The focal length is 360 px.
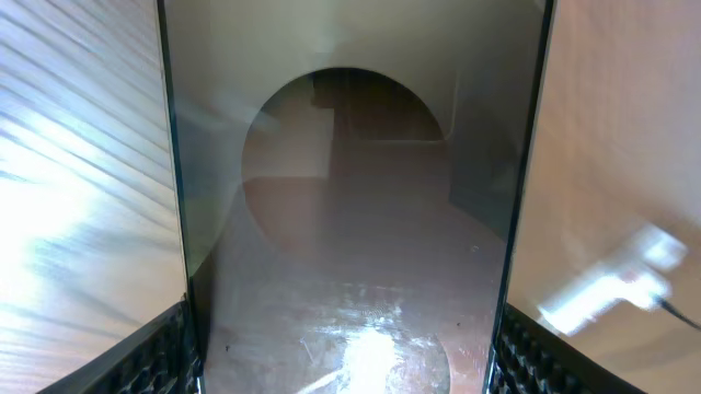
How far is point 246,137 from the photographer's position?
0.073 metres

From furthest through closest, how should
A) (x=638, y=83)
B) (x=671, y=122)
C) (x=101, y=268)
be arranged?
(x=671, y=122)
(x=638, y=83)
(x=101, y=268)

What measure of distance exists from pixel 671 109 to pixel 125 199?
1.384 feet

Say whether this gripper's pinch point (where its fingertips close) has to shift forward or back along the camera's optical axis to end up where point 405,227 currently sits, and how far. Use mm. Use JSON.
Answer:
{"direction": "back", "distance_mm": 17}

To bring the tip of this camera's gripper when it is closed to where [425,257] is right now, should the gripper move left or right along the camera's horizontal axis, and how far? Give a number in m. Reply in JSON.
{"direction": "right", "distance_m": 0.017}

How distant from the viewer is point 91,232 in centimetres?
15.8

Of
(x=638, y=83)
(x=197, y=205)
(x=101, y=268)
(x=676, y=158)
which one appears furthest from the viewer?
(x=676, y=158)

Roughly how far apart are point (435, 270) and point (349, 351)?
2.8 centimetres

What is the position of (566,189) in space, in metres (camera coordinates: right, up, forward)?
(0.197, 0.007, 0.326)

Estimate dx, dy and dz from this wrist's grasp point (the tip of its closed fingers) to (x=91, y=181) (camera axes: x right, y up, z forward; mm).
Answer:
(-106, 40, 48)

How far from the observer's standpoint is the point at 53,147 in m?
0.130

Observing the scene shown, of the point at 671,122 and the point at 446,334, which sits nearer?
the point at 446,334

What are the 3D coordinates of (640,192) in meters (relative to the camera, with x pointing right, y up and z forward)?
(0.334, 0.007, 0.409)

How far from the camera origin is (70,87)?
0.120 metres

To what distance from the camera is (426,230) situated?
0.259 ft

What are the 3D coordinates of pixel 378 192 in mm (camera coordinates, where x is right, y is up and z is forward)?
(5, 1, 76)

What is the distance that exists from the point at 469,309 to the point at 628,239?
56.3 centimetres

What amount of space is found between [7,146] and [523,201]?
0.323 m

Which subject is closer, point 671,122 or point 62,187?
point 62,187

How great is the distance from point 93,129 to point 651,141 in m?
0.434

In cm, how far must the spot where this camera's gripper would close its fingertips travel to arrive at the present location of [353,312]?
1.5

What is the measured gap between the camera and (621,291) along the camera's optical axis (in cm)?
55.6

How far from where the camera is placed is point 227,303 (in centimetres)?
8.1

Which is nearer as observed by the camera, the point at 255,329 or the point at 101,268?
the point at 255,329

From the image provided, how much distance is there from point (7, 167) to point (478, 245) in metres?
0.163

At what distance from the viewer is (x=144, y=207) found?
6.34 inches

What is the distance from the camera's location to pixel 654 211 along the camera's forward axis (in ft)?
1.572
